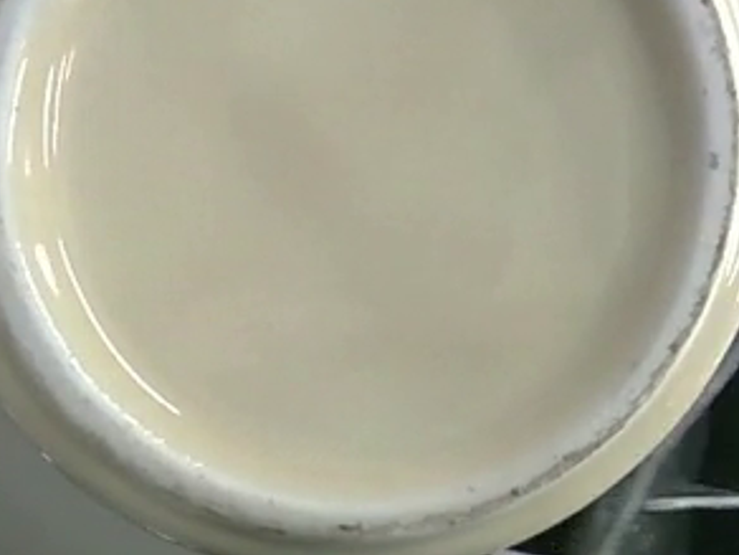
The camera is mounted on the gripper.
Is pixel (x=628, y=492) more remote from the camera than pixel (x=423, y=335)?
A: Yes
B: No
A
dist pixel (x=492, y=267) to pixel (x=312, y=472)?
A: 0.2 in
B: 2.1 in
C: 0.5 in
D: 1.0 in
D
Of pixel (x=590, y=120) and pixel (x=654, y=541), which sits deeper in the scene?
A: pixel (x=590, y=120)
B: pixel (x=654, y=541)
B
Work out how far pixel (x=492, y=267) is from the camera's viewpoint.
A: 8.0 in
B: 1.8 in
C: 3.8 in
C
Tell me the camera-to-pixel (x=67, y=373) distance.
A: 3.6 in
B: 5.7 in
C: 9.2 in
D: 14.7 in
A
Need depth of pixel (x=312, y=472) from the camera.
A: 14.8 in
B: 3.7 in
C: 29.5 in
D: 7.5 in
B
